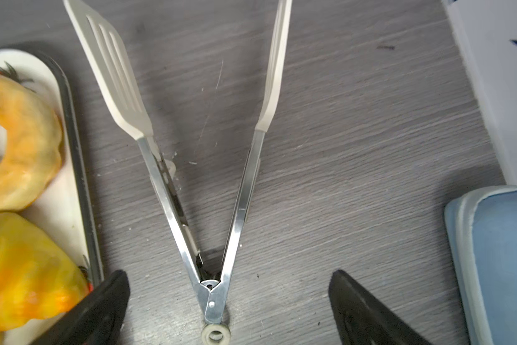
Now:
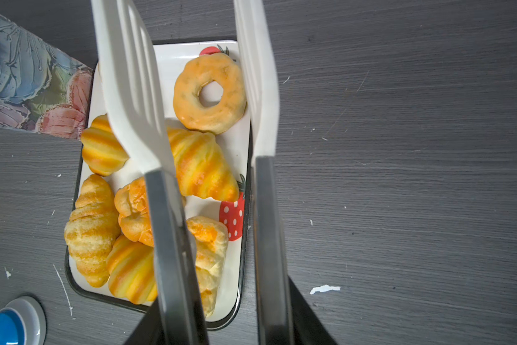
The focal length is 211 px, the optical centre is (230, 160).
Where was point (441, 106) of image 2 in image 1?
[309, 86]
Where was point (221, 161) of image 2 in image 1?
[32, 255]
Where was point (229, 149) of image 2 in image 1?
[56, 222]
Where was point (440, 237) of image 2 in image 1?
[347, 241]
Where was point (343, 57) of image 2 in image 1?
[188, 47]
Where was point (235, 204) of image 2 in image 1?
hidden
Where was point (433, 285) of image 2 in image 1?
hidden
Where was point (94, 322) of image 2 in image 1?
out of view
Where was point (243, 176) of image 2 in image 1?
[86, 258]
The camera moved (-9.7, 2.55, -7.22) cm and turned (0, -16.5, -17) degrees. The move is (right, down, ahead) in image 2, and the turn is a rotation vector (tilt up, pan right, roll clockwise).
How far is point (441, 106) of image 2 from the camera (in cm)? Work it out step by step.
In image 1: (309, 86)
Lens distortion: small, but non-square pixels can throw off triangulation
Depth by eye: about 24.0 cm
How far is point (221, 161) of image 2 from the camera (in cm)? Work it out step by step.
In image 1: (32, 255)
Lens distortion: small, but non-square pixels can throw off triangulation
Depth by eye: about 25.9 cm
